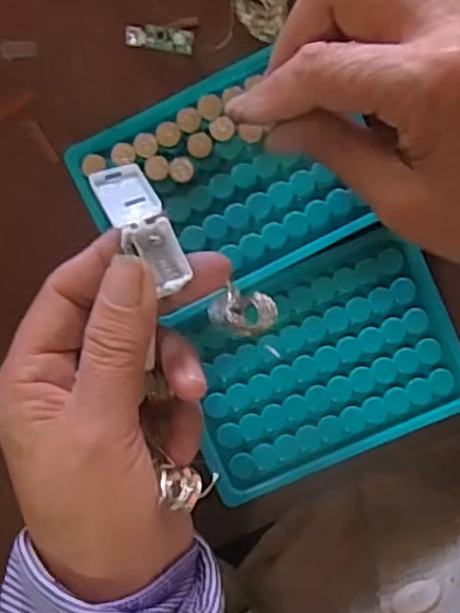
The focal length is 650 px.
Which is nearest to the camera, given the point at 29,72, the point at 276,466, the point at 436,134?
the point at 436,134

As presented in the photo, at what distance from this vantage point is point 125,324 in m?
0.226

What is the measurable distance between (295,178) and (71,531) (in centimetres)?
18.9

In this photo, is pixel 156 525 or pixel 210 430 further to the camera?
pixel 210 430

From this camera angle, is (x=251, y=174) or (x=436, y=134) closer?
(x=436, y=134)

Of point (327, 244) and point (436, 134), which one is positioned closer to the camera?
point (436, 134)

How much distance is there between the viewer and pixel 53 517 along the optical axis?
21.9 cm

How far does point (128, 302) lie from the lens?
22.7 centimetres

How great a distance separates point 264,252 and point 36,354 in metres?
0.121

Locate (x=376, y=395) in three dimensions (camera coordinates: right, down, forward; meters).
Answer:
(0.071, 0.043, 0.306)

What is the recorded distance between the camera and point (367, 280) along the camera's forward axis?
31.3 cm

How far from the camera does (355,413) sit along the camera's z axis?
1.000ft

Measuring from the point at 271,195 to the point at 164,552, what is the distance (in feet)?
0.560

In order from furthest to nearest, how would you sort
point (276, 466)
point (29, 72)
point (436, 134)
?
point (29, 72), point (276, 466), point (436, 134)

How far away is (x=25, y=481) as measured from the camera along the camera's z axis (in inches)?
8.93

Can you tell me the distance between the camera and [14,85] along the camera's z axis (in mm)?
335

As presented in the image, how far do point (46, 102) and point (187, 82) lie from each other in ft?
0.226

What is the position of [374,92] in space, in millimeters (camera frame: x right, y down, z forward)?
(47, -68, 217)

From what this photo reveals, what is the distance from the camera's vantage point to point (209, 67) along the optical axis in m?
0.327

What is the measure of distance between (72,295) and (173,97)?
125 mm

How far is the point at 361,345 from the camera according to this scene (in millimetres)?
308

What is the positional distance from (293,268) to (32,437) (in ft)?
0.480

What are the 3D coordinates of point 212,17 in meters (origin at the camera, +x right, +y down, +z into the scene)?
(-0.008, -0.136, 0.329)
